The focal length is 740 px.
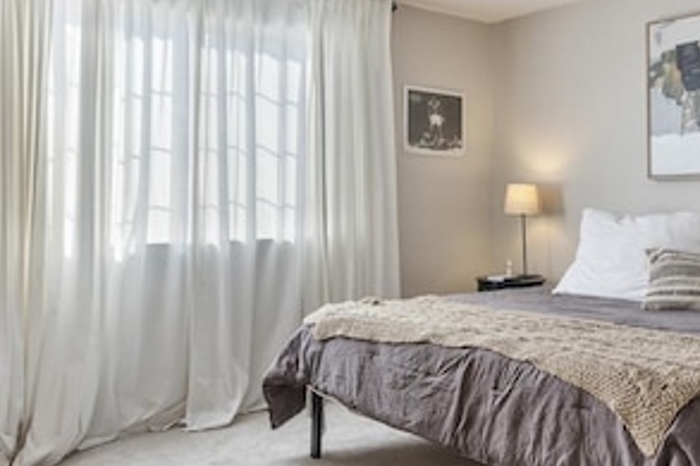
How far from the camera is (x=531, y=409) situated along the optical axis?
225cm

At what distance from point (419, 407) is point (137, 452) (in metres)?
1.57

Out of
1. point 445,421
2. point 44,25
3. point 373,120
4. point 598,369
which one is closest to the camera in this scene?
point 598,369

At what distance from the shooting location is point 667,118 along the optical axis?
4197mm

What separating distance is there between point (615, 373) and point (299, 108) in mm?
2783

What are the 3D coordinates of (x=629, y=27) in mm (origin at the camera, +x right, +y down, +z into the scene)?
(1736, -1270, 4424)

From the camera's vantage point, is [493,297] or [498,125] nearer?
[493,297]

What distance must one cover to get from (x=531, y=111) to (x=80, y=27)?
2.93 m

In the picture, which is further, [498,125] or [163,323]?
[498,125]

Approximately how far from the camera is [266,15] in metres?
4.23

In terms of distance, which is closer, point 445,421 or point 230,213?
point 445,421

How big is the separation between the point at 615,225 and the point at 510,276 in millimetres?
1067

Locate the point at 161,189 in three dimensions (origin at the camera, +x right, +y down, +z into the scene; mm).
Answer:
(-964, -227, 3940)

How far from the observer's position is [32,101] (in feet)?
11.4

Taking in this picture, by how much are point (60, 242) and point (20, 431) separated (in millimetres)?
861

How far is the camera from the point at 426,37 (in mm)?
4981

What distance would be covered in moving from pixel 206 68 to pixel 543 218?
8.03 feet

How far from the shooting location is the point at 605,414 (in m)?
2.02

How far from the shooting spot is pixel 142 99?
12.6 feet

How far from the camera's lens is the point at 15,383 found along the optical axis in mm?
3451

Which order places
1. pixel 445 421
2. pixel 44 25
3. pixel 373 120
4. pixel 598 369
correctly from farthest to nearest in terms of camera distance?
1. pixel 373 120
2. pixel 44 25
3. pixel 445 421
4. pixel 598 369

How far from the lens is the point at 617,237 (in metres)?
3.93

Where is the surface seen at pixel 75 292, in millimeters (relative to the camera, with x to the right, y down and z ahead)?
(-1288, 280, 3648)
